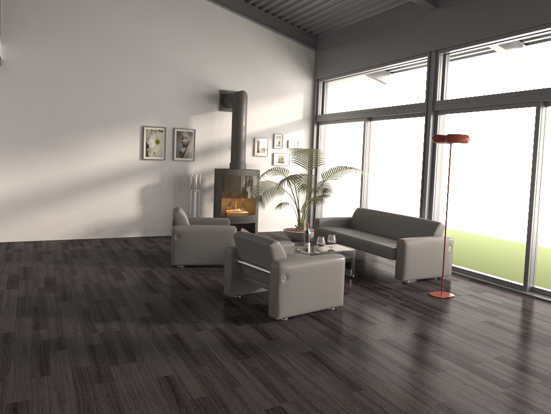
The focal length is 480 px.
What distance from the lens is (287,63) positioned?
939 cm

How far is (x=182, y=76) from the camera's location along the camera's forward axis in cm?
847

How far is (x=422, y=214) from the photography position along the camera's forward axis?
698cm

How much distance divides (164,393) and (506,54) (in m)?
7.17

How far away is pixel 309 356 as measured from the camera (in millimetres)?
3562

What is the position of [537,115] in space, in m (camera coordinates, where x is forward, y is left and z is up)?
(5.46, -3.00, 0.83)

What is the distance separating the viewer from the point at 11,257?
639cm

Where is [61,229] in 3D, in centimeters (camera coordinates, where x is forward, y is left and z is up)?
(776, 349, -67)

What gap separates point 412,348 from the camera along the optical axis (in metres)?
3.78

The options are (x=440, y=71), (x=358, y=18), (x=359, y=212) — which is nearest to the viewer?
(x=440, y=71)

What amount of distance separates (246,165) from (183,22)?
2.78 metres

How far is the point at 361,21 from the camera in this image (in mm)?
8264

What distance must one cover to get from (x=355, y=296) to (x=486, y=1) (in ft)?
13.2

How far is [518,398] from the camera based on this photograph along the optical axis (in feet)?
9.94

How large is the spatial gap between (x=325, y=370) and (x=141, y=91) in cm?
624

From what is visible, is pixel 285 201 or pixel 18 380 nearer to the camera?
pixel 18 380

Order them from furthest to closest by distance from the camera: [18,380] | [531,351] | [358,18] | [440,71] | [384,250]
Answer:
[358,18]
[440,71]
[384,250]
[531,351]
[18,380]

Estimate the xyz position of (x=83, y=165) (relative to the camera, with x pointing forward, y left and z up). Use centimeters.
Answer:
(784, 316, 37)

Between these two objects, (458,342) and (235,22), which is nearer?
(458,342)

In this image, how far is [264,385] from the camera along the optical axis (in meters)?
3.07

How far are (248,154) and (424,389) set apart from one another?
6.53m

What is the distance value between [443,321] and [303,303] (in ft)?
4.39

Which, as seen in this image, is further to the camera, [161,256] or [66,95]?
[66,95]
